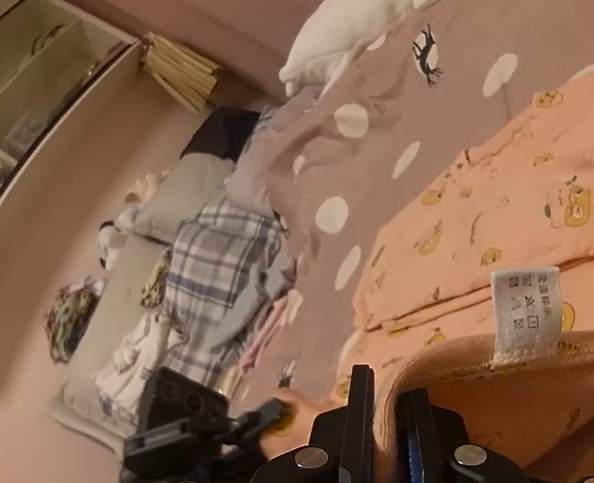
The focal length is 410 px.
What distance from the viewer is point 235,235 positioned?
4.037 ft

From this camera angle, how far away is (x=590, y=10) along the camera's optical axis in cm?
30.0

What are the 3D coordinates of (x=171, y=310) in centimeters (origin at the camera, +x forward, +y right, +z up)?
(112.0, -35.7, -18.6)

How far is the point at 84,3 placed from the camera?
1.635m

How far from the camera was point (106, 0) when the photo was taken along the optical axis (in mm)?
1589

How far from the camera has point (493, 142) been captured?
1.215 ft

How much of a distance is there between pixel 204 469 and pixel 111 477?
1.357 metres

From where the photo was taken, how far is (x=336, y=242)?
70.2 centimetres

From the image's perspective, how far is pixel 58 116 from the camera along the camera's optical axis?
148.1 cm

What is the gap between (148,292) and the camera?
123.3cm

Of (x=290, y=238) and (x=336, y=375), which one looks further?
(x=290, y=238)

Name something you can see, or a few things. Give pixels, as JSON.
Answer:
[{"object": "white care label", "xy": [525, 310]}]

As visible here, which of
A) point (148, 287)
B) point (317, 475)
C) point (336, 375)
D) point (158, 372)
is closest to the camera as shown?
point (317, 475)

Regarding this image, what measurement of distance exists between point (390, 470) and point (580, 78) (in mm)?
342

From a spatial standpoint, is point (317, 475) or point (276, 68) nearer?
point (317, 475)

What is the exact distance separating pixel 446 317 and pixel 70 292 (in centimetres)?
144.6

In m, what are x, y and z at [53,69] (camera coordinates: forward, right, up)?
(1.668, -1.240, 0.843)

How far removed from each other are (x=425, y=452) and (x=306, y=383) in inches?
17.60
